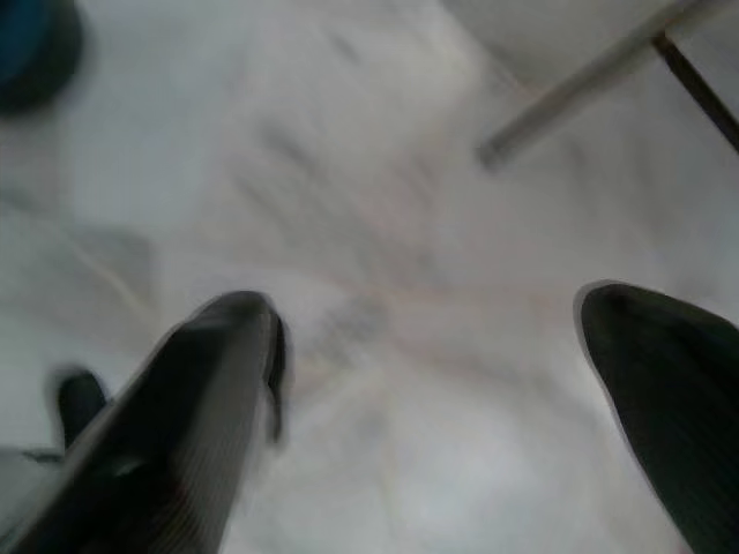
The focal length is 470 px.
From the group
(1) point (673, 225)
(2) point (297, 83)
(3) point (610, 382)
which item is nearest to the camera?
(3) point (610, 382)

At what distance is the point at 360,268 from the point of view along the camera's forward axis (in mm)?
655

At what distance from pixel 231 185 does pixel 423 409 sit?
0.419 metres

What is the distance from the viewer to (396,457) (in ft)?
2.246

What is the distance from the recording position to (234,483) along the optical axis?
80 millimetres

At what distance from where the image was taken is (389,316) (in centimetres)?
66.5

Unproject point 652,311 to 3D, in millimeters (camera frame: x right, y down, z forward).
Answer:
(48, 7, 78)

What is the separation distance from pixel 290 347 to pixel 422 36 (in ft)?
1.544

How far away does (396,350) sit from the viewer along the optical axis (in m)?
0.670

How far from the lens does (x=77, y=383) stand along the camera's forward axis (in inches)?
24.87

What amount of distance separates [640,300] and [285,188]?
1.939 ft

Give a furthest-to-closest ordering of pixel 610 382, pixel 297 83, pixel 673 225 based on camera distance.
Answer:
pixel 673 225 → pixel 297 83 → pixel 610 382

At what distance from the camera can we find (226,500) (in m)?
0.076

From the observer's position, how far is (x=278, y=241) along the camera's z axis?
2.112 ft

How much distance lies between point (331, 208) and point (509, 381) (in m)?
0.366

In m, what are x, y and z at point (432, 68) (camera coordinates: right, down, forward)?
(0.090, -0.277, 0.652)

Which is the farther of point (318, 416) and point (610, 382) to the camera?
point (318, 416)

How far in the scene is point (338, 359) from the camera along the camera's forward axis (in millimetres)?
662

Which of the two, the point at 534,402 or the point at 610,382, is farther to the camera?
the point at 534,402

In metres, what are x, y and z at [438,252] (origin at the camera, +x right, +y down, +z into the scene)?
(0.100, -0.021, 0.666)

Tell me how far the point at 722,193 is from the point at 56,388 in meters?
1.155

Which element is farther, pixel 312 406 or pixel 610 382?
pixel 312 406
